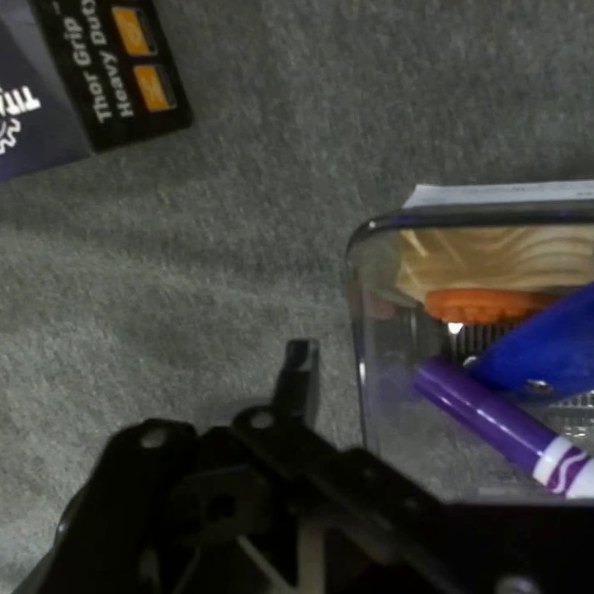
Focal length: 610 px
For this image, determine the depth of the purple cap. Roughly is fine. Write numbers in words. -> Seven inches
